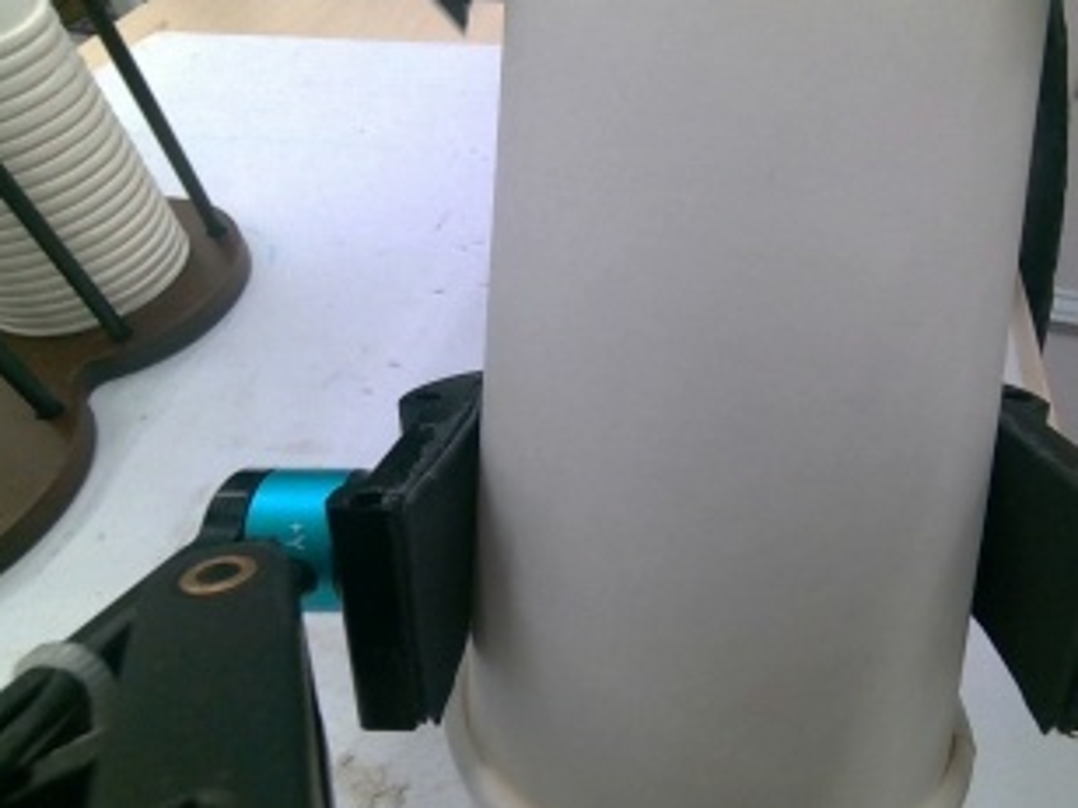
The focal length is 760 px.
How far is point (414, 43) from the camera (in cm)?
46.1
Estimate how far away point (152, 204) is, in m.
0.287
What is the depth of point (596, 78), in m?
0.067
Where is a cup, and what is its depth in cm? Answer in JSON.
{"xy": [740, 421], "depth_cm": 6.9}
